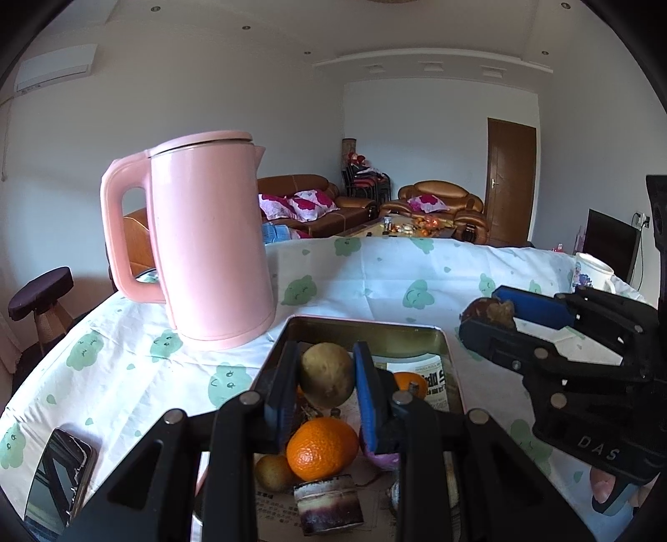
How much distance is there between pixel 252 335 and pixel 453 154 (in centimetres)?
438.6

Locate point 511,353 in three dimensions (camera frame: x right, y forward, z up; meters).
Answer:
(0.084, 0.090, -0.031)

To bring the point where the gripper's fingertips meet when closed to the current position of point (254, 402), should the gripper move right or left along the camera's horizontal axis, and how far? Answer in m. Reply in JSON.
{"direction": "left", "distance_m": 0.023}

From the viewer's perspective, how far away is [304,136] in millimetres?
3323

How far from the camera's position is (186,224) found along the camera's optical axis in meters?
0.211

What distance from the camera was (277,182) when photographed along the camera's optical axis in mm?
2839

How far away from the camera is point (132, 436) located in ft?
0.471

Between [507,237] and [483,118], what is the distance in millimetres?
2039

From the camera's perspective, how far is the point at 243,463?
5.0 centimetres

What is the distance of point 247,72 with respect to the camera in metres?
2.155

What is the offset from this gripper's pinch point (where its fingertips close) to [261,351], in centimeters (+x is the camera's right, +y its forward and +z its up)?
(-7.1, 13.7, -3.8)

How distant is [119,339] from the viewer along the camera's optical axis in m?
0.242

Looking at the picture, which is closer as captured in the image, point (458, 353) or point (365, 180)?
point (458, 353)

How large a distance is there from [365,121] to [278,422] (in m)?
4.914

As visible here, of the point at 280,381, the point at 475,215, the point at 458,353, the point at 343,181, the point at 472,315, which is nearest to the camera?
the point at 280,381

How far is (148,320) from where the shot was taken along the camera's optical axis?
29.3cm

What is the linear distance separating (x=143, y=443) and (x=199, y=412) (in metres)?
0.159

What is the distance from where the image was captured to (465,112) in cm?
299.7

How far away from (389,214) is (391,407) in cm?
332.8

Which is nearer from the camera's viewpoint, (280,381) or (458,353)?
(280,381)

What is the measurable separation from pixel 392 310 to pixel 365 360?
0.804 feet

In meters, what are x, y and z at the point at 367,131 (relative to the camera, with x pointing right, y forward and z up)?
(0.747, 3.955, 2.777)

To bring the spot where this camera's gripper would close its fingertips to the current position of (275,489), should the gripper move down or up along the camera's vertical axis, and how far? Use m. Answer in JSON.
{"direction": "down", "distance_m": 0.092}

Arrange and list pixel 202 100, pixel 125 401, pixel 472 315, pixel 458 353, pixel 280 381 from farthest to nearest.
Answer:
pixel 202 100 → pixel 458 353 → pixel 125 401 → pixel 472 315 → pixel 280 381

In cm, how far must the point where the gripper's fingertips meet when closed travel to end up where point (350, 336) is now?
11.0

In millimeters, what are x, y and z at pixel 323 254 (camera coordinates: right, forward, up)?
(-5, 403, 49)
